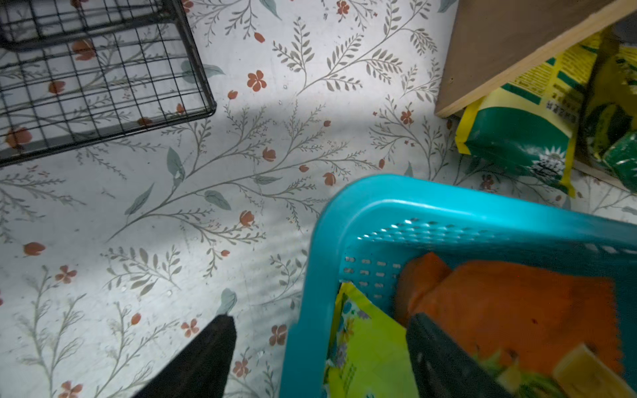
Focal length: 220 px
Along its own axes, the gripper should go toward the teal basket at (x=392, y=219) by 3.8 cm right and 2.8 cm up.
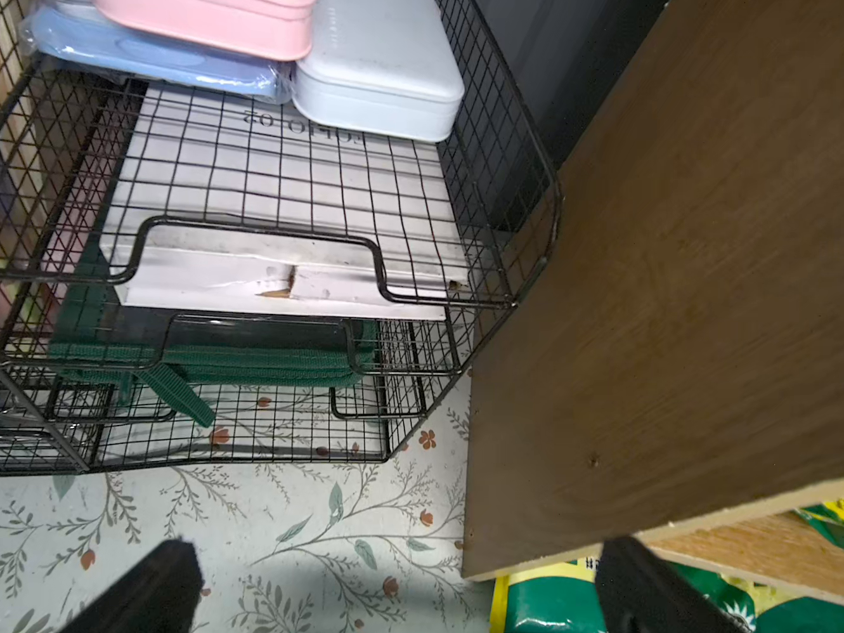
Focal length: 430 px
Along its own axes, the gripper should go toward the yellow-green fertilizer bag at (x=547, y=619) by 10.6 cm right and 21.7 cm down.
